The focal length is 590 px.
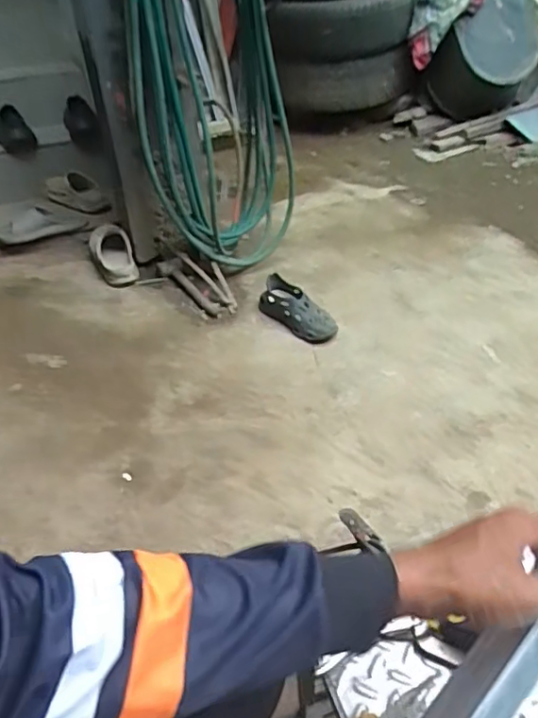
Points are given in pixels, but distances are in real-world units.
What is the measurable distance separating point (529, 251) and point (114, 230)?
1369 mm

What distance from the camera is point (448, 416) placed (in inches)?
51.14

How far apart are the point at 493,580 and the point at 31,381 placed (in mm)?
1309

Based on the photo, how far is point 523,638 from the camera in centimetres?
38.8

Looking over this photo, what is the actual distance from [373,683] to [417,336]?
109.9cm

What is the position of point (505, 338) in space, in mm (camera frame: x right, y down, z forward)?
(621, -53, 1535)

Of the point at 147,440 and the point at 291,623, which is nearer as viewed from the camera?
the point at 291,623

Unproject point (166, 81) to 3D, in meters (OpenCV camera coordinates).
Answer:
(-0.258, -0.702, 1.548)

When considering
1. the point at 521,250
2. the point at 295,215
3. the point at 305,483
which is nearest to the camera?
the point at 305,483

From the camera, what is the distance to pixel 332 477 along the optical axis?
1202mm

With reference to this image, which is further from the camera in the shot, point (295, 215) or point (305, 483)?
point (295, 215)

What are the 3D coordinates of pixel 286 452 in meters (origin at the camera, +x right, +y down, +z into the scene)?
(0.038, 0.199, 1.260)

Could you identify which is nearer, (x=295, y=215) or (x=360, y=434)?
(x=360, y=434)

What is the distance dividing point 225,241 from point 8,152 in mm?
779

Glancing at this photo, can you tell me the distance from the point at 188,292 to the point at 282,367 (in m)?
0.45

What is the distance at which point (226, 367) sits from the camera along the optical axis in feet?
4.86

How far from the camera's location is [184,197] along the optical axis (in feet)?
6.09

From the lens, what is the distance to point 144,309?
1.67 m

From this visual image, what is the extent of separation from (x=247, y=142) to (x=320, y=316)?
1415 mm

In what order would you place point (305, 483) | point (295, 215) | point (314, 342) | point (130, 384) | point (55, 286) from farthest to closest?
point (295, 215) > point (55, 286) > point (314, 342) > point (130, 384) > point (305, 483)

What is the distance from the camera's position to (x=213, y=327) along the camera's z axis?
1676mm

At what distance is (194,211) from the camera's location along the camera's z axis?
1911 mm

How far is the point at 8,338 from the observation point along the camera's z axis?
1643 mm
